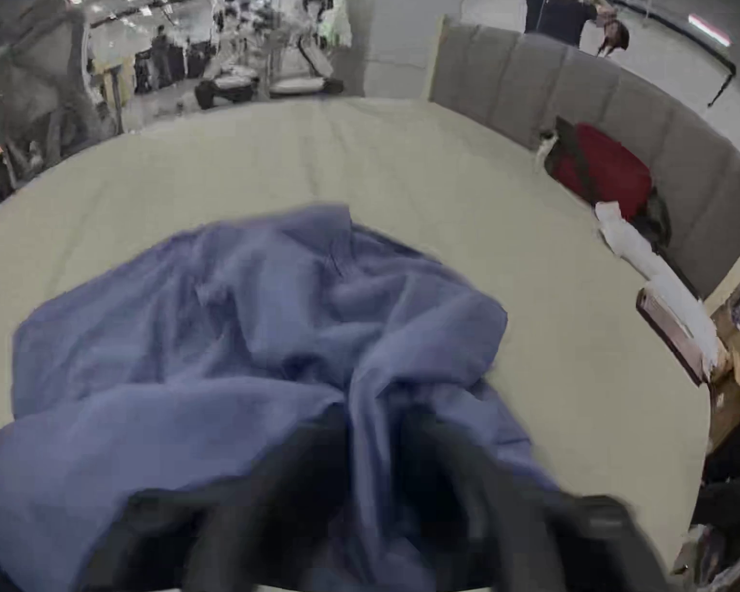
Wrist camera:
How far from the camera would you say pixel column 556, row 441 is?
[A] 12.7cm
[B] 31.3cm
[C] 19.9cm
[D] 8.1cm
A
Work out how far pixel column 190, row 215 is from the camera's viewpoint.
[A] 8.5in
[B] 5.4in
A
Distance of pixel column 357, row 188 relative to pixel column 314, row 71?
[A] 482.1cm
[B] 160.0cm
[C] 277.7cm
C
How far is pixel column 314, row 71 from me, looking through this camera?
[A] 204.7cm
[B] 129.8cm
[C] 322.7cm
A
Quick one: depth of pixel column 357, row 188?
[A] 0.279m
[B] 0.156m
A
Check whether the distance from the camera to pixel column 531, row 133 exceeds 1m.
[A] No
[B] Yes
A
